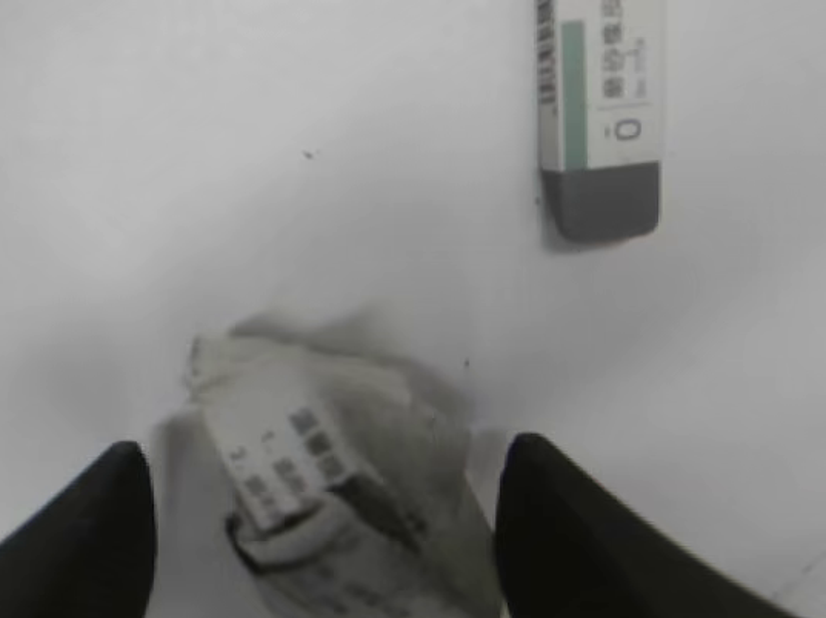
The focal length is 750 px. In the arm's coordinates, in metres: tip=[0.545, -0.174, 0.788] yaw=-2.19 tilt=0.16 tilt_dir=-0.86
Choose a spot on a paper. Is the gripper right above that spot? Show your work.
Paper: pixel (342, 531)
Where the gripper would land: (329, 498)
Offset right in the image ≈ 0.000 m
Offset up in the image ≈ 0.003 m
Image right, in the arm's axes = (cos(yaw), sin(yaw)) = (cos(-2.19), sin(-2.19)) = (-0.580, -0.814)
Image up, in the arm's axes = (-sin(yaw), cos(yaw)) = (0.814, -0.580)
Move = offset right × image right + offset up × image up = 0.000 × (-0.580, -0.814) + 0.003 × (0.814, -0.580) = (0.002, -0.002) m
Target = tip + move = (0.545, -0.174) + (0.002, -0.002) = (0.547, -0.176) m
Distance to move = √(0.002² + (-0.002)²) = 0.003 m
Lined up (within 0.02 m)? 0.003 < 0.02, so yes
